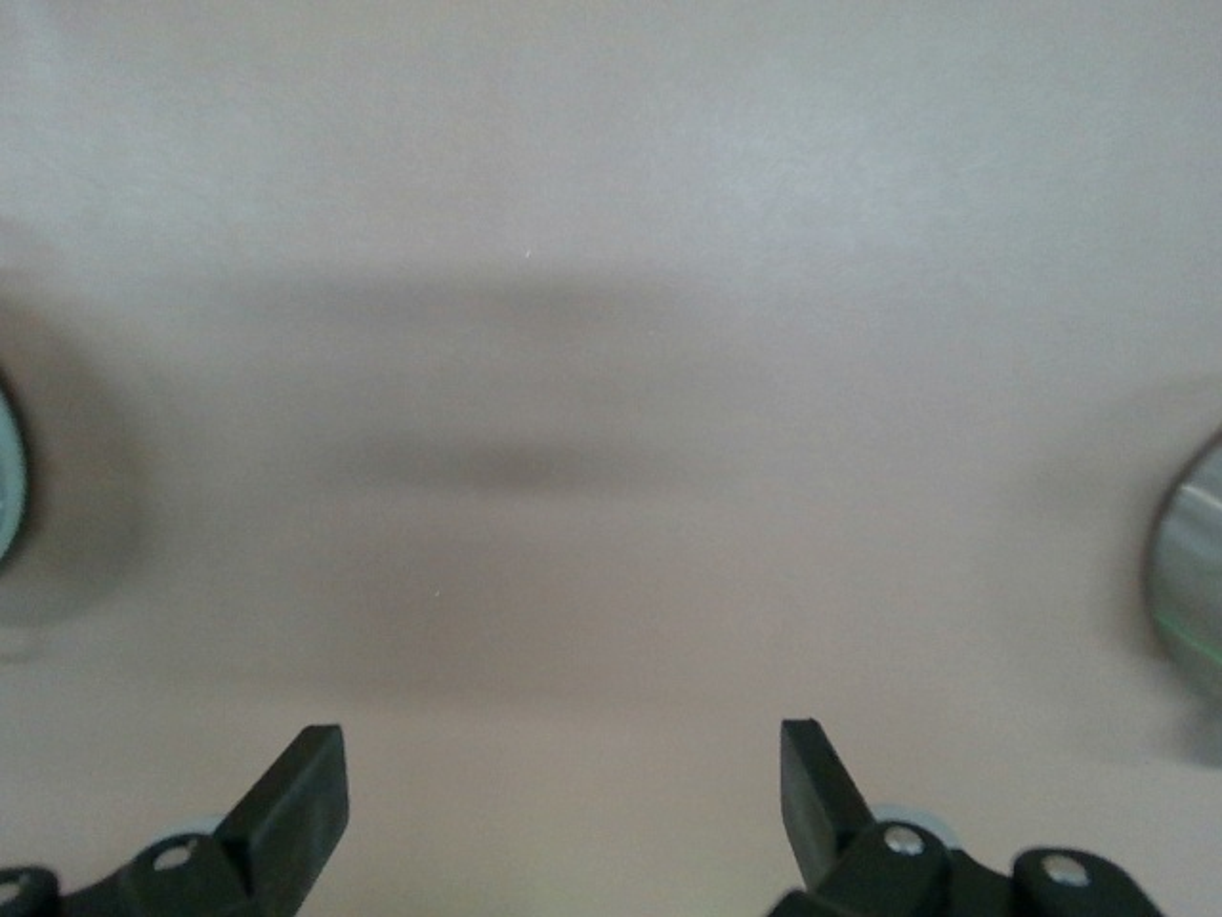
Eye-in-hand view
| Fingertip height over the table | 32.1 cm |
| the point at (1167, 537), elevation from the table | 1.5 cm |
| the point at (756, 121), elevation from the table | 0.0 cm |
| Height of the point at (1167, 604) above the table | 2.5 cm |
